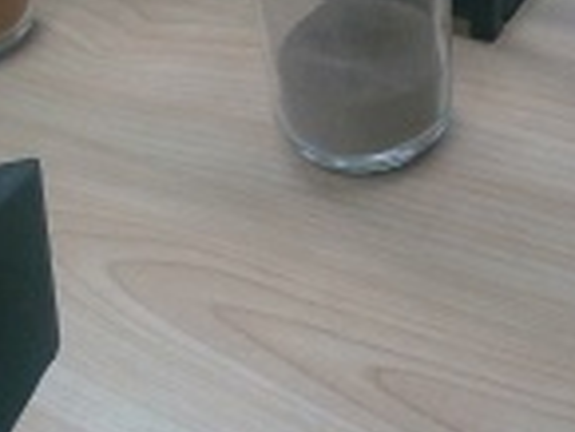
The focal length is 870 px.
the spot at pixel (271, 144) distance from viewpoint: 33.4 centimeters
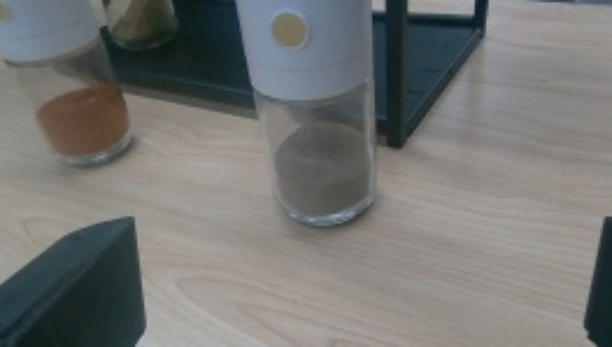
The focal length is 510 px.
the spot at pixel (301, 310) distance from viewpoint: 25.8 centimeters
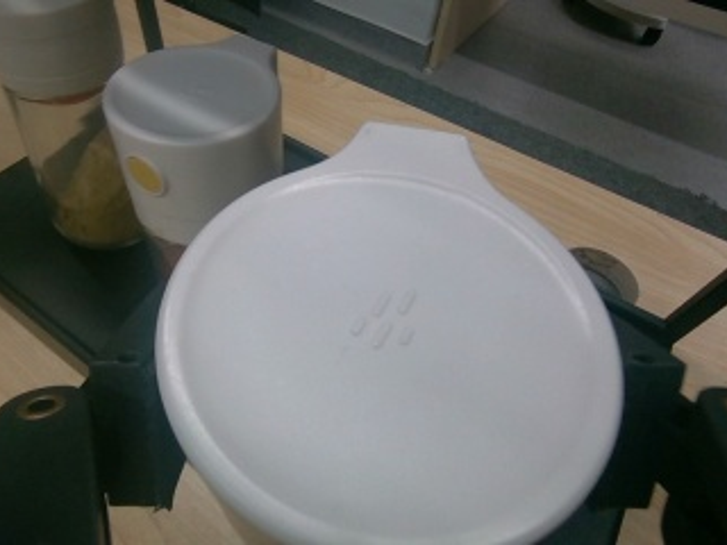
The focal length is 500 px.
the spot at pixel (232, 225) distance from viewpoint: 8.4 centimeters
